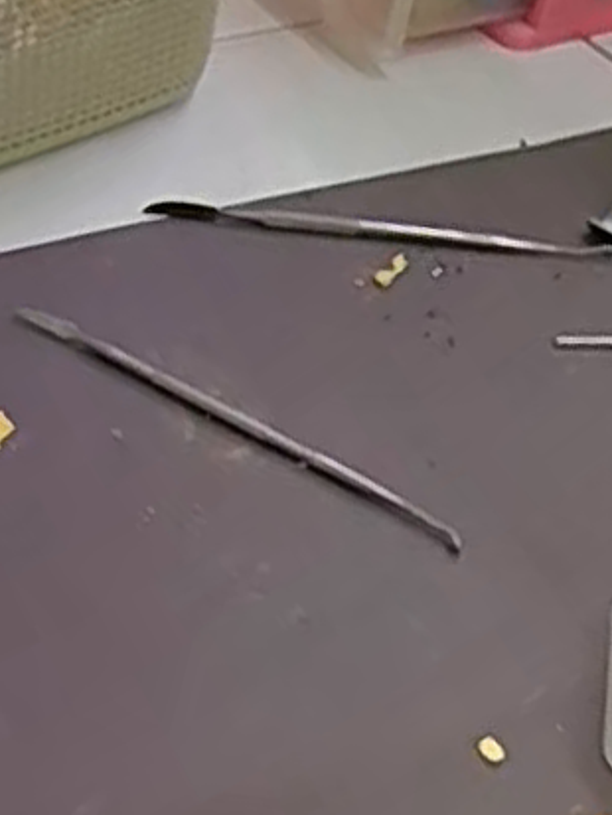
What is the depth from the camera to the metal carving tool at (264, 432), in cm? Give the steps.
Edge pixels: (24, 309), (462, 544)
Physical span across the line of sight ≈ 14.1 cm
Apparent span = sqrt((462 - 24)^2 + (544 - 309)^2) = 497 px
Focal length ≈ 1270 px
Depth = focal length * physical span / apparent span = 1270 * 14.1 / 497 = 36.0 cm
